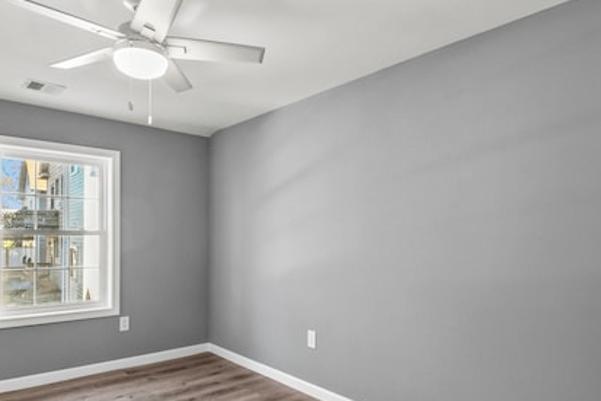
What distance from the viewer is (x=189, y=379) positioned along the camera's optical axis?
143 inches

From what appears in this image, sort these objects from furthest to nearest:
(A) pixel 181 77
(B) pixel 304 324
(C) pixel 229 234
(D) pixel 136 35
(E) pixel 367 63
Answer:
(C) pixel 229 234, (B) pixel 304 324, (E) pixel 367 63, (A) pixel 181 77, (D) pixel 136 35

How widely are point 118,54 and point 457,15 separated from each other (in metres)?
1.71

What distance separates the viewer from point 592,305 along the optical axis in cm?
206

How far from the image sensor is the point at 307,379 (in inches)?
134

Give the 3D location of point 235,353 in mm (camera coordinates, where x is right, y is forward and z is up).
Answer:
(-663, 4188, -1542)

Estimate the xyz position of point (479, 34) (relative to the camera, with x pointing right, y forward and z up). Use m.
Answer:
(1.00, 2.57, 0.93)

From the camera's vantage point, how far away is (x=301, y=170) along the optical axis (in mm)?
3603

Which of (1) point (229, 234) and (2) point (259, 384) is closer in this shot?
(2) point (259, 384)

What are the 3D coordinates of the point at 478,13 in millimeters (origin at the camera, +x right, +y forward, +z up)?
(908, 2351, 958)

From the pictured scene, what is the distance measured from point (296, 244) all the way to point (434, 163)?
138 cm

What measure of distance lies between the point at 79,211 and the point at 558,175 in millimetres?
3750

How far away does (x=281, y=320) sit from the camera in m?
3.70

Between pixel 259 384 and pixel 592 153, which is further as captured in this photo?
pixel 259 384

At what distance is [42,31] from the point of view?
238 cm

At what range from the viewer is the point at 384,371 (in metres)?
2.87

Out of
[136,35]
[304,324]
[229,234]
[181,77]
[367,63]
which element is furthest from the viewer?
[229,234]

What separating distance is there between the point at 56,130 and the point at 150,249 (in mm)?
1377

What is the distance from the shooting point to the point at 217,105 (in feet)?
12.4

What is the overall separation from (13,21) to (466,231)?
9.01 ft

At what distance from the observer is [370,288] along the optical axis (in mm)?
3005

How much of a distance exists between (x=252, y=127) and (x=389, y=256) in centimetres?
197

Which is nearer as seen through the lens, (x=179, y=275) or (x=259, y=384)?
(x=259, y=384)
